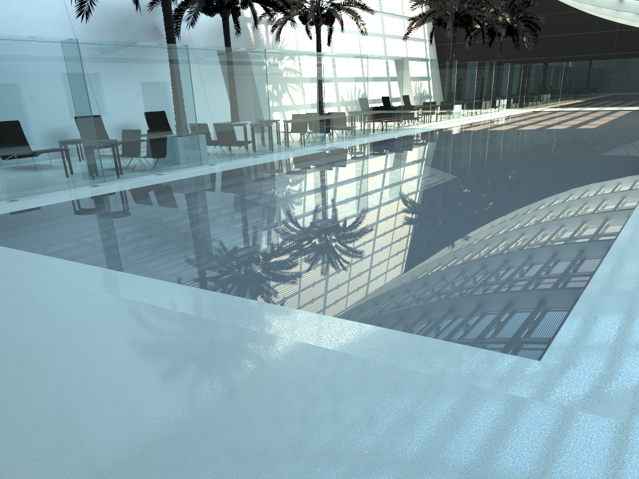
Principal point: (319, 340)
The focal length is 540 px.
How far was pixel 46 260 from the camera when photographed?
20.1 ft

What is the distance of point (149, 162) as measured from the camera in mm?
12198

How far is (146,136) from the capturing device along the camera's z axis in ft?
39.4

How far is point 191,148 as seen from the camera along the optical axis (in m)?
13.1

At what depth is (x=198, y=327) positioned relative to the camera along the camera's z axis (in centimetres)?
410

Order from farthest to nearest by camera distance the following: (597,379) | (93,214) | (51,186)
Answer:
(51,186) > (93,214) > (597,379)

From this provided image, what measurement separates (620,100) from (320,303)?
36.2 meters

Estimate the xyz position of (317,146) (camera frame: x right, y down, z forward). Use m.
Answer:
(-0.07, -6.13, 17.14)

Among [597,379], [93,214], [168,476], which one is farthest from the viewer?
[93,214]

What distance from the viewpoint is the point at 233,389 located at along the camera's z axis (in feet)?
10.6

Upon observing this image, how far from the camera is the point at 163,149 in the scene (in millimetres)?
12438

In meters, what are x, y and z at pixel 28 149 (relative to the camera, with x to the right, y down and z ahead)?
(-5.32, -3.49, 9.94)

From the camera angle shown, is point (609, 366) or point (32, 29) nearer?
point (609, 366)

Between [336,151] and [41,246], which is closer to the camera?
[41,246]

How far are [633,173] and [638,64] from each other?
27.8 m

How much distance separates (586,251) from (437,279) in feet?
6.16

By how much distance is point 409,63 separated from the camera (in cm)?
2139

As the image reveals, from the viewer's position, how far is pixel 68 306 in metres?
4.62

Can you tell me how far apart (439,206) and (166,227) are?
3982mm

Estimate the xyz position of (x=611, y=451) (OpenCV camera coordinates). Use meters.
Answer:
(1.37, 0.52, 2.56)

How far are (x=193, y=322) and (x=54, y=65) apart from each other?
338 inches

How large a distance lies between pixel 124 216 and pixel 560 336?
6740 mm

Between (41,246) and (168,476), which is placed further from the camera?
(41,246)
